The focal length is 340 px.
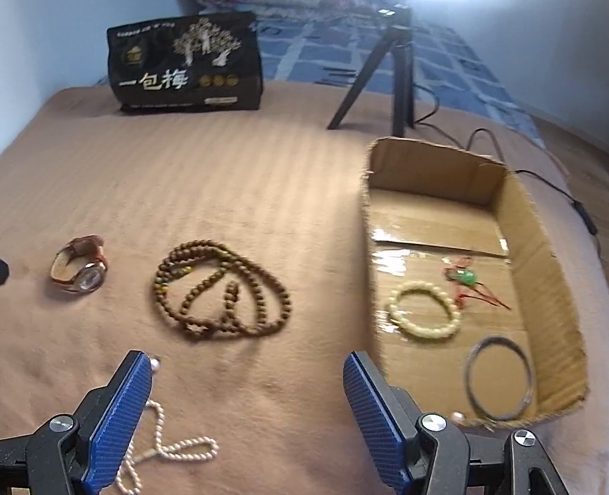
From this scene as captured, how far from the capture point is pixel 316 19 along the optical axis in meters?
0.937

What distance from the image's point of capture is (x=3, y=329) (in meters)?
0.224

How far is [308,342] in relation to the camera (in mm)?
250

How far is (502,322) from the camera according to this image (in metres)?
0.264

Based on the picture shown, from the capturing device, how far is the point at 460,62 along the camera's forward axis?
81.5 cm

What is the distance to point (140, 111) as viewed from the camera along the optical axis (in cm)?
47.6

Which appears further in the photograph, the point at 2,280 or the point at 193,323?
the point at 193,323

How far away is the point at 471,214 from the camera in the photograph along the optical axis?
13.60 inches

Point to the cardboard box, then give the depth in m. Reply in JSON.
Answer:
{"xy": [531, 268], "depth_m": 0.270}

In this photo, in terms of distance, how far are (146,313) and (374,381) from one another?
22.0 centimetres

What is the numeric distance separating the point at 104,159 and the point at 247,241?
0.260 m

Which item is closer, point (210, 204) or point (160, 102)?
point (210, 204)

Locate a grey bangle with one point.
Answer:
(499, 384)

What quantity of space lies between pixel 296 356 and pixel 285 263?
0.284 feet

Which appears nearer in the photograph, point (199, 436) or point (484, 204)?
point (199, 436)

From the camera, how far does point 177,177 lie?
368mm

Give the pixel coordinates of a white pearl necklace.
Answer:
(160, 443)

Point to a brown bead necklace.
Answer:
(221, 298)

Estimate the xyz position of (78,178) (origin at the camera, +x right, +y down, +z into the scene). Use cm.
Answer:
(-29.2, -9.7, 36.7)

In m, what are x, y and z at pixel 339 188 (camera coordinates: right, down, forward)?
(0.040, -0.064, 0.366)

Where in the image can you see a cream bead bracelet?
[424, 310]

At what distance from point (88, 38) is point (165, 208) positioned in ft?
2.052
